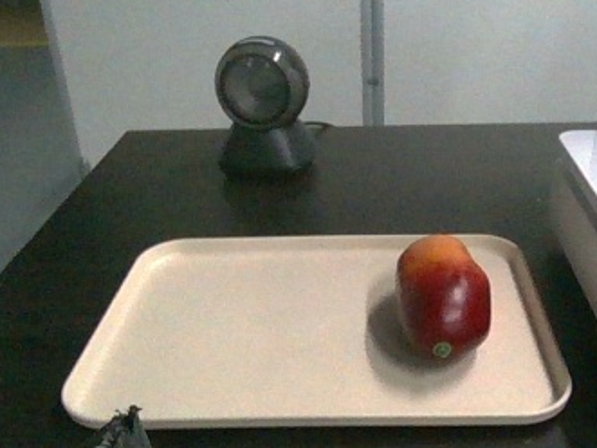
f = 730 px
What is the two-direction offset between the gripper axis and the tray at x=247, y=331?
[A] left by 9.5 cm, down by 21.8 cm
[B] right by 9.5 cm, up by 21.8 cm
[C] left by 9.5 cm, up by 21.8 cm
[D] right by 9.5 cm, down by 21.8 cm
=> [A]
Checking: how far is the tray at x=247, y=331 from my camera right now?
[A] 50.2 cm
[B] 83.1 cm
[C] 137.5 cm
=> [A]
